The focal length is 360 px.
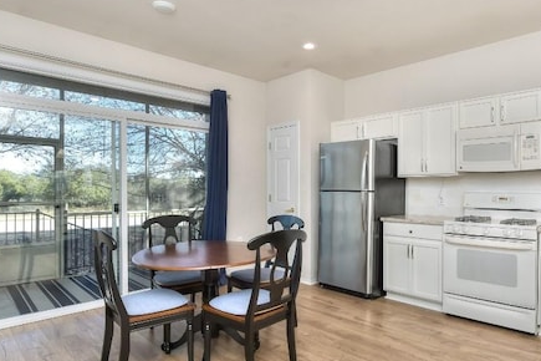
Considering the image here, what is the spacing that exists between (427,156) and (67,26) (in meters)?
3.72

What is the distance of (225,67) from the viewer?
4.61 metres

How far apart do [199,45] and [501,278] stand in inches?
143

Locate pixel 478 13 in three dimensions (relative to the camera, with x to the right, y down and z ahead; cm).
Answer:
(175, -140, 298)

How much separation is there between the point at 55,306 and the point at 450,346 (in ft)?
11.6

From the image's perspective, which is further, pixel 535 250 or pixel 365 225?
pixel 365 225

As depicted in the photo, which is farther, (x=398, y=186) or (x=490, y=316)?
(x=398, y=186)

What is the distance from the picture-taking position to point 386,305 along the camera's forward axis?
144 inches

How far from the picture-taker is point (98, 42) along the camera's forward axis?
3820 mm

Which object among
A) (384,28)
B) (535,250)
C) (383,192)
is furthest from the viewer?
(383,192)

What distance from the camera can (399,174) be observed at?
13.1 feet

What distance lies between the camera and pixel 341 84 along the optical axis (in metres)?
5.02

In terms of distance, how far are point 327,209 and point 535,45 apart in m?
2.64

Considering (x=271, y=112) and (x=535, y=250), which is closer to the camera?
(x=535, y=250)

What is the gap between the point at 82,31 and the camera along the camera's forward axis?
3700 mm

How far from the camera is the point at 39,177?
3492 millimetres

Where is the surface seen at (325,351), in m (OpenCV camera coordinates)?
(0.41, 1.27, 2.61)

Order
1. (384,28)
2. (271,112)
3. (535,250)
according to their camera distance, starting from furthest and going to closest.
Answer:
(271,112), (384,28), (535,250)

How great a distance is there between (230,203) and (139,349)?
2265mm

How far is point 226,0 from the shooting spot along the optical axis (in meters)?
2.98

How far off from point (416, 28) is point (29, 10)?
11.0ft

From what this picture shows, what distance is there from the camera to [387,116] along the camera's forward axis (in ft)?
13.6

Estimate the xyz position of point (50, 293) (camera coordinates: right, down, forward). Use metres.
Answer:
(-2.06, 1.07, 3.58)
